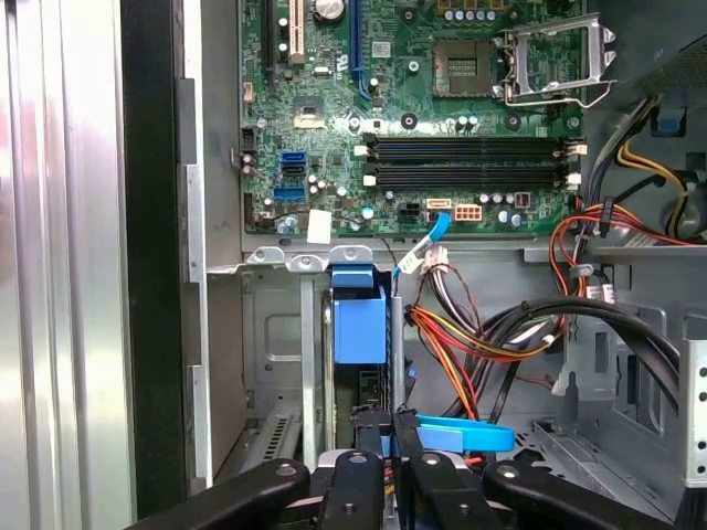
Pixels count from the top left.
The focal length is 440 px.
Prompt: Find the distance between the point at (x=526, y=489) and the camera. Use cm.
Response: 10.1 cm

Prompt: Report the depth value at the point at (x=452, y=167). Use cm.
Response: 31.0 cm

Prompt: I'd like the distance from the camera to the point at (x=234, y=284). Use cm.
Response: 30.9 cm

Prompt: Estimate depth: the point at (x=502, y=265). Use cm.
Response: 32.9 cm

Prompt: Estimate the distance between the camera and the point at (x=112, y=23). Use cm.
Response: 32.4 cm

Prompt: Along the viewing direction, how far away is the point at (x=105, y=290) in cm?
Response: 33.4 cm

